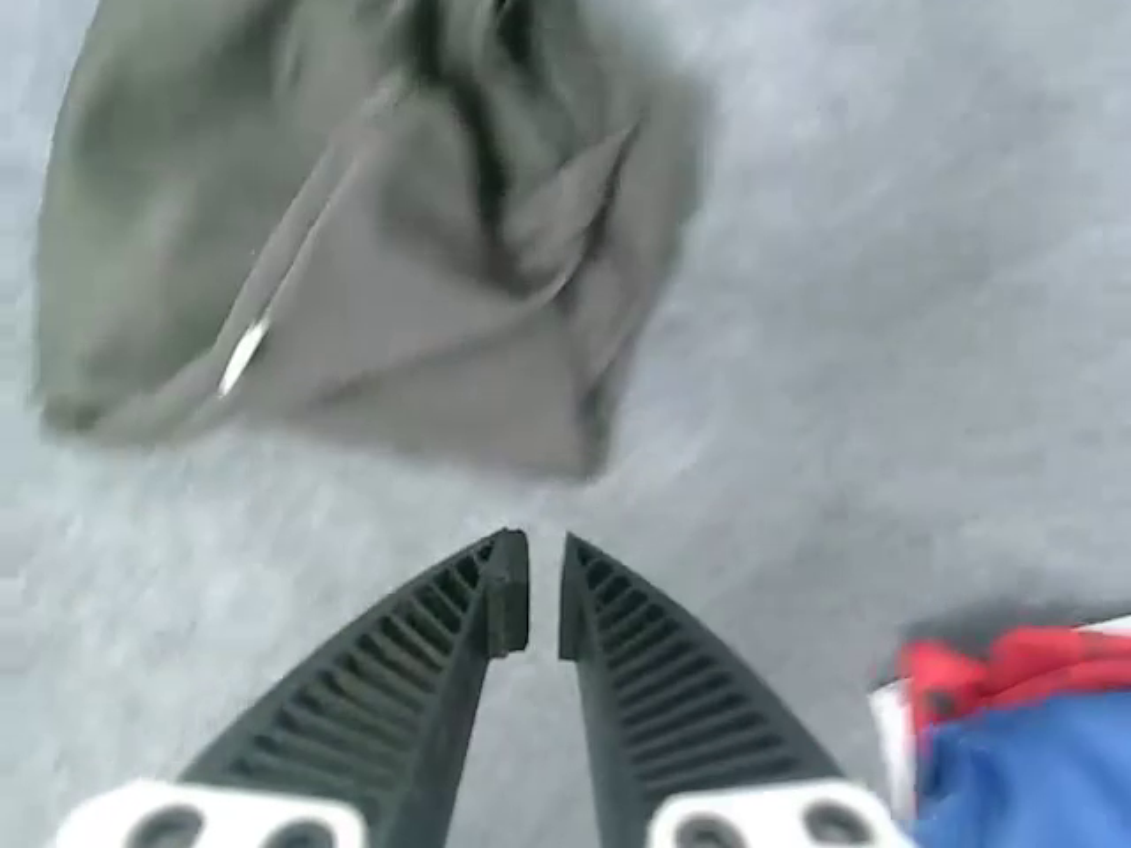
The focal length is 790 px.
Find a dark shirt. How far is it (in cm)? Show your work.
Pixel: (356, 267)
Edges: (43, 201), (676, 247)
Size in pixels = √((676 - 43)² + (247 - 201)²) = 635 px
True size ≈ 19.1 cm
Depth = focal length × true size / size in pixels = 790 × 19.1 / 635 = 23.8 cm
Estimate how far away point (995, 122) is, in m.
0.265
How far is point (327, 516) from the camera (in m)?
0.257
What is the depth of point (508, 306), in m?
0.254
